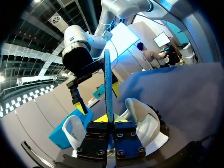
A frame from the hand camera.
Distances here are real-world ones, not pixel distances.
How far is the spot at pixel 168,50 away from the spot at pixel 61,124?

2603 millimetres.

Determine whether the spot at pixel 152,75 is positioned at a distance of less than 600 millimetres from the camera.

Yes.

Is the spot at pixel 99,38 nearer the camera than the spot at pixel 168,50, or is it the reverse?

The spot at pixel 99,38.

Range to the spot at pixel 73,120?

118 millimetres.

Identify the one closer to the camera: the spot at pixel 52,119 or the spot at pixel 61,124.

The spot at pixel 61,124.

